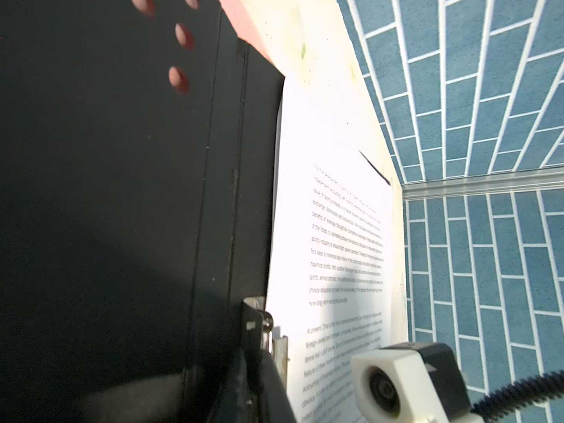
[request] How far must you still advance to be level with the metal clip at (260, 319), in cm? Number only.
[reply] 0.7
